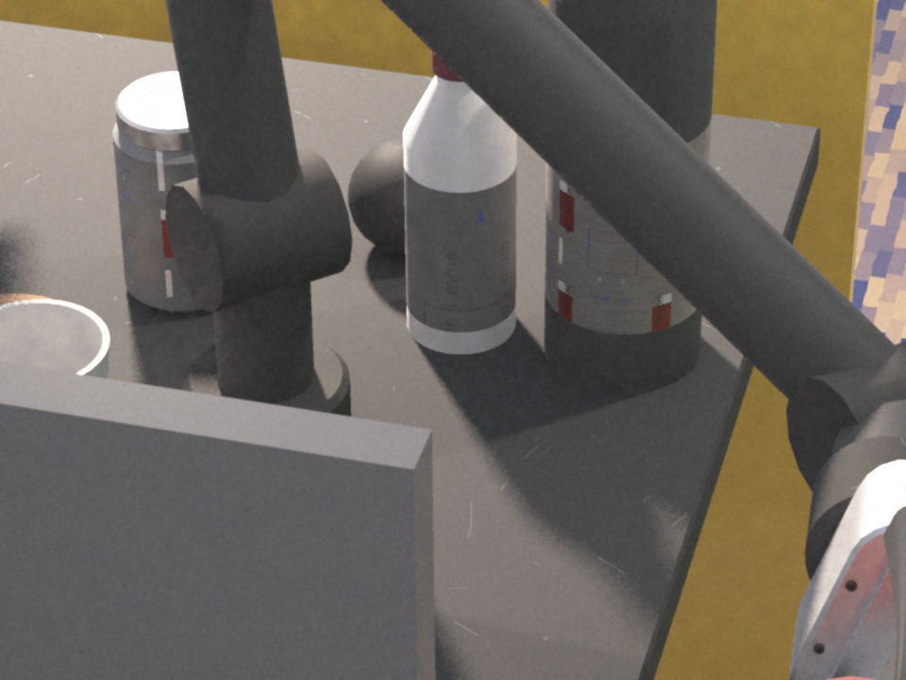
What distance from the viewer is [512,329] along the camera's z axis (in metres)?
1.730

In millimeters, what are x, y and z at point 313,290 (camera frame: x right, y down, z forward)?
(-81, -29, 1767)

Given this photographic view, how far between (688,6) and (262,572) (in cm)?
69.2

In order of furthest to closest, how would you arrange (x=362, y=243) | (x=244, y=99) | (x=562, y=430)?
(x=362, y=243), (x=562, y=430), (x=244, y=99)

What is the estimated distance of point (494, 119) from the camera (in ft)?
5.402

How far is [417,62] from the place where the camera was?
2.141 meters

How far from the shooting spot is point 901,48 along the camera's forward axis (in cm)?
381.1

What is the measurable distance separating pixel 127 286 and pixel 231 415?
85.3 centimetres

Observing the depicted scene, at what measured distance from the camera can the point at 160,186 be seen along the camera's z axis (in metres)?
1.692

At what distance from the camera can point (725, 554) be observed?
2321 mm

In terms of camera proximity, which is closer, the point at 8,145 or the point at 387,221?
the point at 387,221

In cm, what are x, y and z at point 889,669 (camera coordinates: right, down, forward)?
(18.2, 13.7, 127.1)

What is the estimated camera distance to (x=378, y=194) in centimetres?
175.5

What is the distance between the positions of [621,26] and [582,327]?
19.2 cm

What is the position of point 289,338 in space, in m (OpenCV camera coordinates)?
(-0.086, -0.001, 1.600)

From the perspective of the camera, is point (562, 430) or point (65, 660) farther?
point (562, 430)

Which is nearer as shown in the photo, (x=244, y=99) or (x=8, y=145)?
(x=244, y=99)

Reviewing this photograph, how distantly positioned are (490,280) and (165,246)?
0.606ft

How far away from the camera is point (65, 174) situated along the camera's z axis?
1871 mm

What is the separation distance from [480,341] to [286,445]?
0.813 meters

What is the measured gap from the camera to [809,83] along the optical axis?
2.068 metres

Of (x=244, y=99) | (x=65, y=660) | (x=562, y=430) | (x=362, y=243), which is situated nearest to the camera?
(x=65, y=660)

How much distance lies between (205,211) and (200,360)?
0.132 metres
